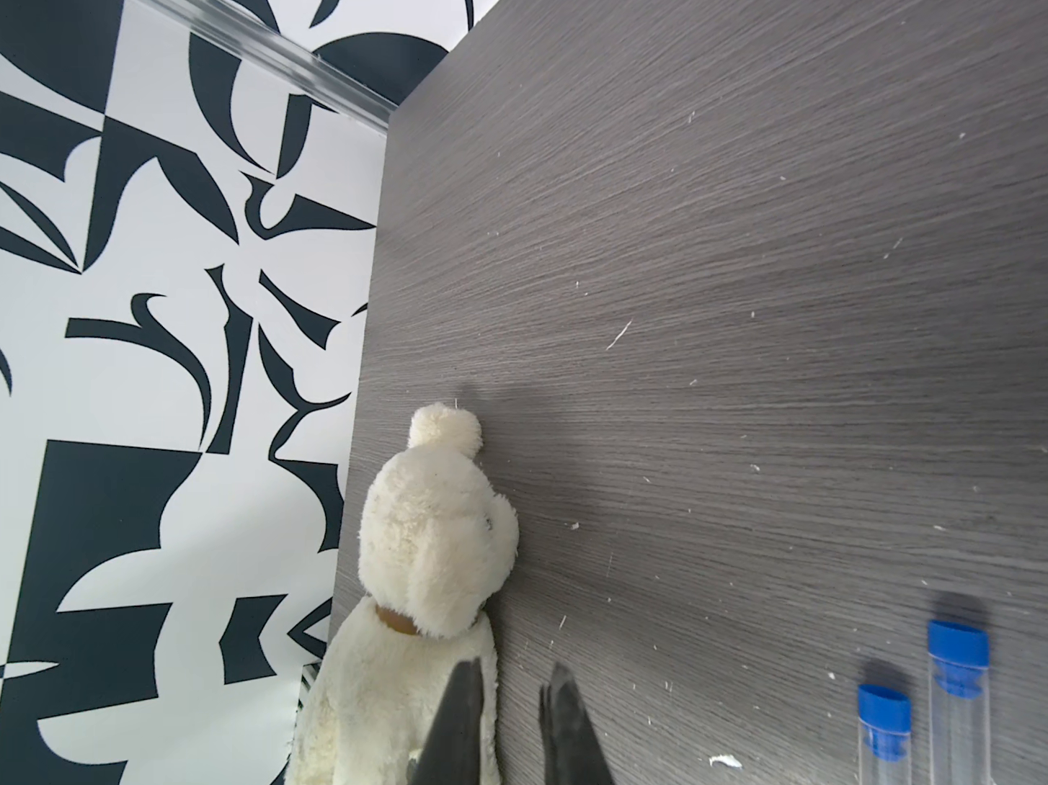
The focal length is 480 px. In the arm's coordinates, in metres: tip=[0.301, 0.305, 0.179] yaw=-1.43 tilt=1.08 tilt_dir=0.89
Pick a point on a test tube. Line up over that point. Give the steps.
Test tube: pixel (961, 751)
Where the gripper would land: (533, 687)
Gap right in the picture ~ 0.026 m
Gap up in the picture ~ -0.038 m
Picture right, in the arm's axes = (cos(yaw), sin(yaw)) = (cos(-1.43), sin(-1.43)) = (0.140, -0.990)
Picture up, in the arm's axes = (-sin(yaw), cos(yaw)) = (0.990, 0.140)
Move = gap right * picture right + gap up * picture up = 0.026 * (0.140, -0.990) + (-0.038) * (0.990, 0.140) = (-0.034, -0.031) m
Goal = tip + move = (0.301, 0.305) + (-0.034, -0.031) = (0.267, 0.274) m
Distance to move = sqrt((-0.034)**2 + (-0.031)**2) = 0.046 m
Lined up before the move (within 0.02 m)? 0.046 >= 0.02, so no
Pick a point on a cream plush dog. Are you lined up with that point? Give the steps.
Cream plush dog: pixel (437, 535)
Where the gripper would land: (533, 687)
Gap right in the picture ~ -0.180 m
Gap up in the picture ~ 0.028 m
Picture right, in the arm's axes = (cos(yaw), sin(yaw)) = (cos(-1.43), sin(-1.43)) = (0.140, -0.990)
Picture up, in the arm's axes = (-sin(yaw), cos(yaw)) = (0.990, 0.140)
Move = gap right * picture right + gap up * picture up = -0.180 * (0.140, -0.990) + 0.028 * (0.990, 0.140) = (0.003, 0.182) m
Goal = tip + move = (0.301, 0.305) + (0.003, 0.182) = (0.304, 0.487) m
Distance to move = sqrt(0.003**2 + 0.182**2) = 0.182 m
Lined up (within 0.02 m)? 0.182 >= 0.02, so no
